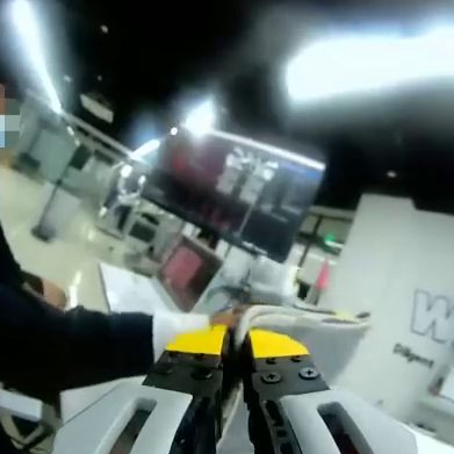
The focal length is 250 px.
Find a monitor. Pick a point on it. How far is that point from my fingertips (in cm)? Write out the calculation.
Where the fingertips would meet: at (251, 315), depth ≈ 12.8 cm
Monitor: at (192, 265), depth ≈ 84.1 cm
Ahead = object depth - fingertip depth = 84.1 - 12.8 = 71.3 cm
Right of the fingertips ≈ -14.5 cm
Down from the fingertips ≈ 11.9 cm
Straight-line distance = √(ahead² + right² + down²) = √(71.3² + (-14.5)² + 11.9²) = 73.7 cm
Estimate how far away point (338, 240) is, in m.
3.742
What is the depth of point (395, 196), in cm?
262.4
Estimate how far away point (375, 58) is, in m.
1.140
